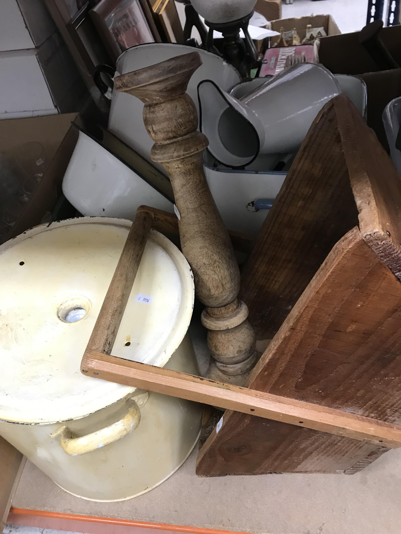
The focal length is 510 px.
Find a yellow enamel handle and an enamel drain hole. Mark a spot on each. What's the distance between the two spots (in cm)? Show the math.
Yellow enamel handle: pixel (100, 434), depth: about 62.5 cm
Enamel drain hole: pixel (74, 309), depth: about 73.7 cm
Offset in the image plane: about 15.5 cm
Depth offset = 73.7 - 62.5 = 11.2 cm
Straight-line distance = sqrt(offset in the image plane^2 + depth offset^2) = sqrt(15.5^2 + 11.2^2) = 19.1 cm
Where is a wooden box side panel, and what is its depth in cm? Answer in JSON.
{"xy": [299, 227], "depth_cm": 79.4}
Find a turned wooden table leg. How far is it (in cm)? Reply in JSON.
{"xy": [194, 211], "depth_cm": 70.5}
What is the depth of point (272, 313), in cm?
91.6
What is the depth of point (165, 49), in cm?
94.7
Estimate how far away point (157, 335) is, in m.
0.666
